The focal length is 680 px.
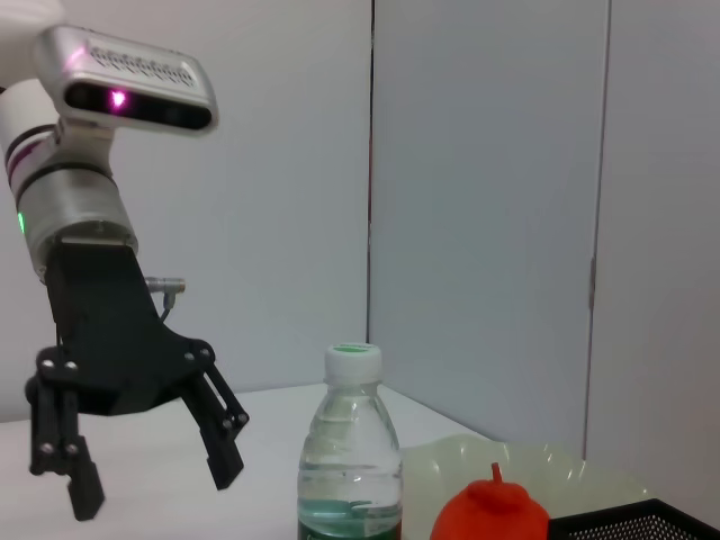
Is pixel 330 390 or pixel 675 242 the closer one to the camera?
pixel 330 390

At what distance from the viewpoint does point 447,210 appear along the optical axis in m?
0.812

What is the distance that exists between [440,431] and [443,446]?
0.676ft

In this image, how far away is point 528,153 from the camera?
68.5 centimetres

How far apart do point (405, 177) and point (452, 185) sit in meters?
0.109

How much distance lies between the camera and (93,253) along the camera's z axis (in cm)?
38.3

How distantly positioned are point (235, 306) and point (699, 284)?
1.855ft

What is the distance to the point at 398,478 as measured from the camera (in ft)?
1.253

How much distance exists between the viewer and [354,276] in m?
0.970

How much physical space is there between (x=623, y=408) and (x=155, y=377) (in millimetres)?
409

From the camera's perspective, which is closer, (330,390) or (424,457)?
(330,390)

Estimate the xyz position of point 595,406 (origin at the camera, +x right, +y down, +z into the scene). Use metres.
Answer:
(0.204, 0.122, 0.616)

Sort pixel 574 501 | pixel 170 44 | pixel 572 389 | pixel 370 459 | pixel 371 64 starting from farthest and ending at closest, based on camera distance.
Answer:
pixel 371 64 > pixel 170 44 > pixel 572 389 > pixel 574 501 > pixel 370 459

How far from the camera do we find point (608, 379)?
60.2 centimetres

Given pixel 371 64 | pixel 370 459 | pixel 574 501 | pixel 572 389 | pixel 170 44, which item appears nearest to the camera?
pixel 370 459

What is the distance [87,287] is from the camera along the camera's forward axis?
1.197 ft

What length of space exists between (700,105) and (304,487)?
0.401m

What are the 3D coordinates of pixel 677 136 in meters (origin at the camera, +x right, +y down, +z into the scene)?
(0.241, -0.105, 0.535)

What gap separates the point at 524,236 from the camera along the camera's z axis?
691 millimetres

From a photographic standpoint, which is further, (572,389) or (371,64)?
(371,64)

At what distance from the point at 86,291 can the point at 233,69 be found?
0.558 m

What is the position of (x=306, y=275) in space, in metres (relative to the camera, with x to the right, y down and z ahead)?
(-0.085, 0.005, 0.935)

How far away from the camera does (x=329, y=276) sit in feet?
3.120
